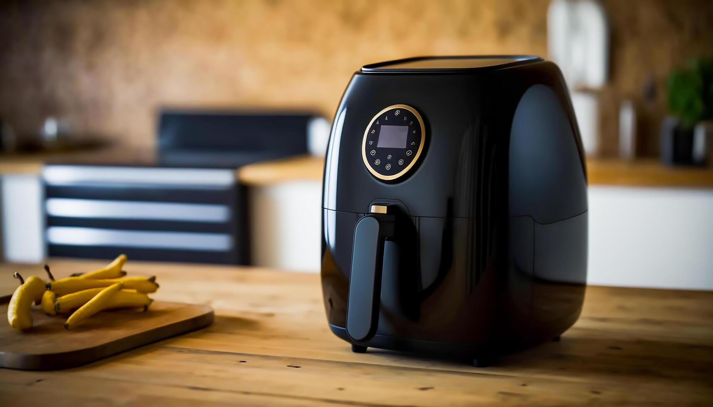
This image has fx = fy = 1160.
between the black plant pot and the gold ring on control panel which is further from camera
The black plant pot.
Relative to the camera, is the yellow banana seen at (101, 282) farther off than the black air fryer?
Yes.
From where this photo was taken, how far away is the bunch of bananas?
1.28 m.
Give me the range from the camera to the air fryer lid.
1.22 m.
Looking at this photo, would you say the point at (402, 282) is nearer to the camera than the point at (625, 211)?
Yes.
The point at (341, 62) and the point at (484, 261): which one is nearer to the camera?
The point at (484, 261).
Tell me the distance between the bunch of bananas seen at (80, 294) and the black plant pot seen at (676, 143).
1.79 m.
